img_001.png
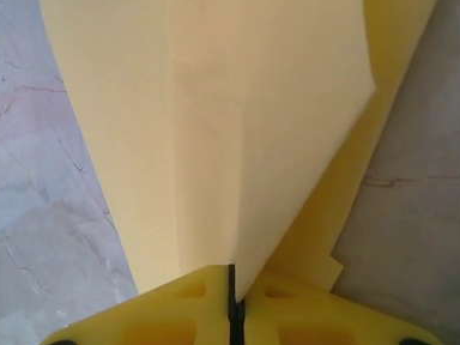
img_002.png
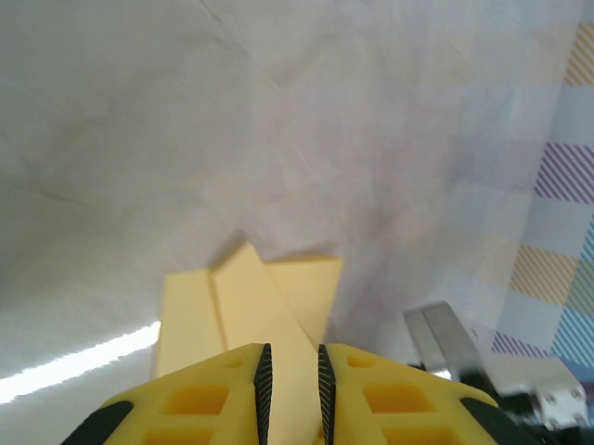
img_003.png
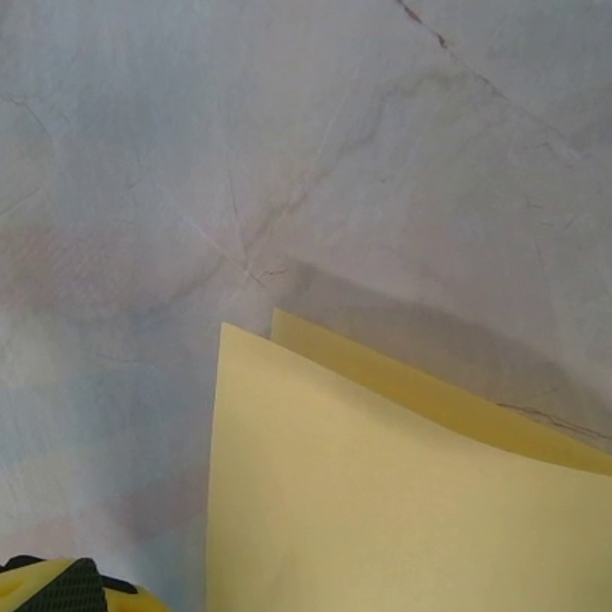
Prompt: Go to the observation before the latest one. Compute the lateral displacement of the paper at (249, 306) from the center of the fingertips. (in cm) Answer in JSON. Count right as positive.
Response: {"right_cm": -2}

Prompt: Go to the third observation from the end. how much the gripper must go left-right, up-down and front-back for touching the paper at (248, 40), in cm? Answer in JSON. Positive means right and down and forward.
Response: {"right_cm": 0, "down_cm": -5, "forward_cm": 0}

